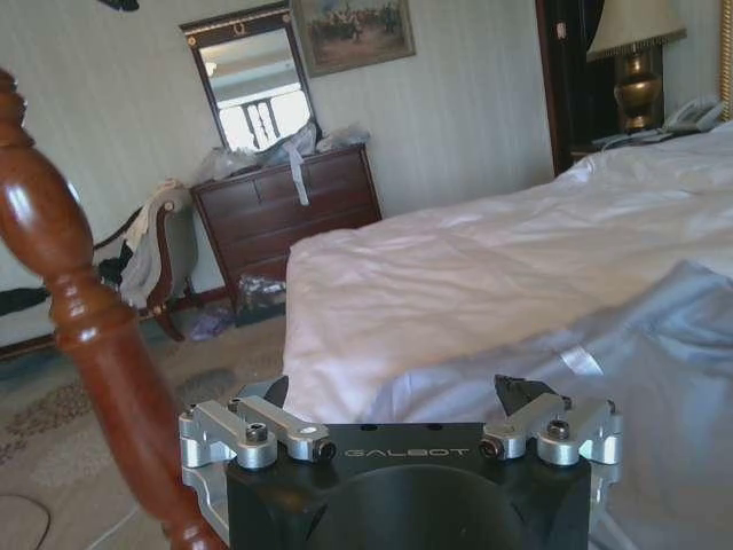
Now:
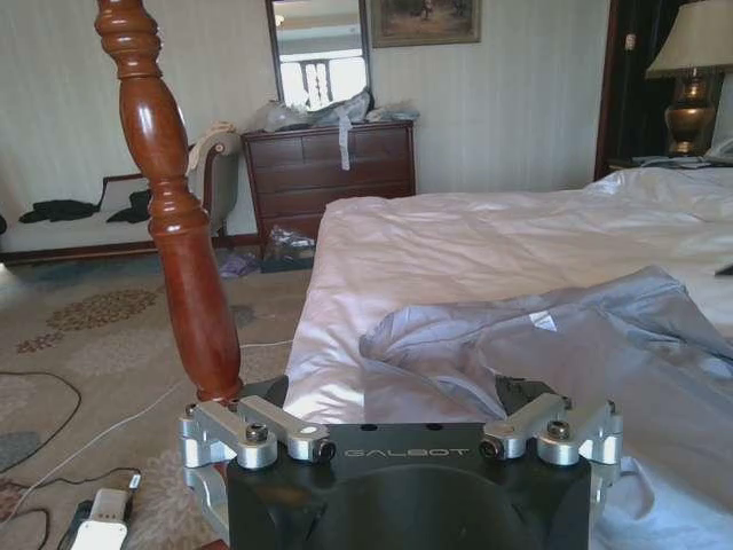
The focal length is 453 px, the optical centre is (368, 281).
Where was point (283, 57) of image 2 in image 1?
[222, 104]
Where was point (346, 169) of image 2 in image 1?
[305, 203]
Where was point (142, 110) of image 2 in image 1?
[13, 191]
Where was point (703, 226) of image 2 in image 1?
[700, 200]
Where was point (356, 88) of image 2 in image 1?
[301, 121]
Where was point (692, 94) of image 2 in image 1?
[636, 69]
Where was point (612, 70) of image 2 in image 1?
[549, 60]
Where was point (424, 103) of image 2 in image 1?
[372, 124]
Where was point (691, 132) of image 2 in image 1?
[642, 106]
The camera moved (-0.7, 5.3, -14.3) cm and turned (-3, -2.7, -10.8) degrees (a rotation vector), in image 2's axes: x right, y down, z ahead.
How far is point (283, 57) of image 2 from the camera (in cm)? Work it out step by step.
Same point in image 1: (222, 104)
Lens distortion: small
Without the rotation = (222, 104) rotated by (3, 2.7, 10.8) degrees = (280, 56)
Shift in x = 280 - 283 = -3 px, too small to triangulate
Depth by eye: about 328.2 cm
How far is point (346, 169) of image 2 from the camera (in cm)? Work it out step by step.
Same point in image 1: (305, 203)
Lens distortion: small
Without the rotation = (305, 203) rotated by (3, 2.7, 10.8) degrees = (344, 170)
Shift in x = 344 - 346 = -2 px, too small to triangulate
Depth by eye: about 312.5 cm
